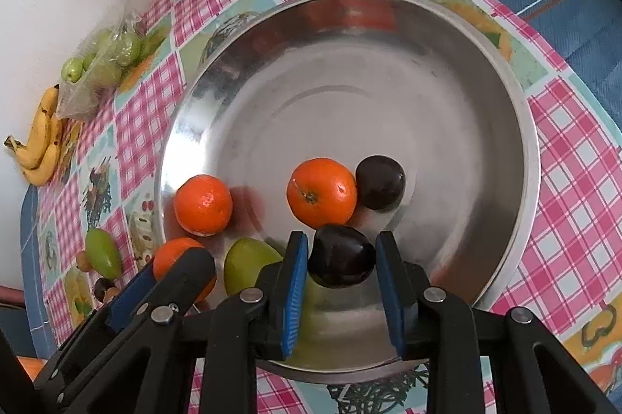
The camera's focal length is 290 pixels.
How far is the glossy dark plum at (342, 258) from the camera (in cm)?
12.2
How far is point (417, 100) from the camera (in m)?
0.16
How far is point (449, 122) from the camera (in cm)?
15.2
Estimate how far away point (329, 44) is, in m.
0.19
